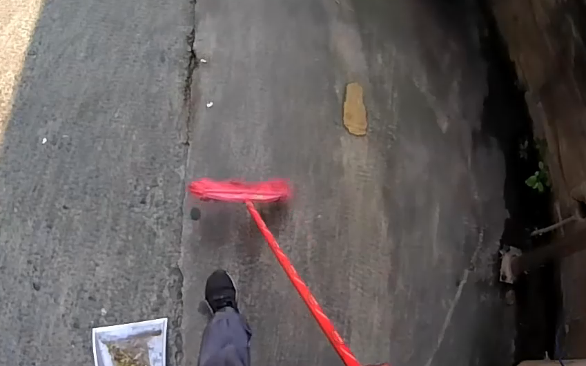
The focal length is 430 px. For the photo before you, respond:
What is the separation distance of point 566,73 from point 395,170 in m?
0.791

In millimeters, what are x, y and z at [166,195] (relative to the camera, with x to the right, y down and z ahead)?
(-458, 47, 1495)

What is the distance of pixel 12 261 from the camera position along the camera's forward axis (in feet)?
4.350

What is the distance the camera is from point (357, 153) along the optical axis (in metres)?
1.607

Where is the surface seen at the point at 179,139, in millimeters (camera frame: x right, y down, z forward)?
(-425, -164, 1549)

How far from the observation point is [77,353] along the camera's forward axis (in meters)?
1.239

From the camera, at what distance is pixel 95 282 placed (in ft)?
4.397

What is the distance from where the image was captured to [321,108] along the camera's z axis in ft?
5.426

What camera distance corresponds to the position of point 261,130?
1608mm

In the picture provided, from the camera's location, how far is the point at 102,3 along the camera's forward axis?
1752mm

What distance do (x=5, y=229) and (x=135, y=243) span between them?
1.813ft

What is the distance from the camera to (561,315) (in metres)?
1.327

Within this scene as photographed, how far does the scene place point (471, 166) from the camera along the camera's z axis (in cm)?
163.9

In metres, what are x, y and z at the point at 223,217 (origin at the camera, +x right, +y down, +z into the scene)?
(-0.244, 0.121, 1.479)

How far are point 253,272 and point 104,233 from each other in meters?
0.553
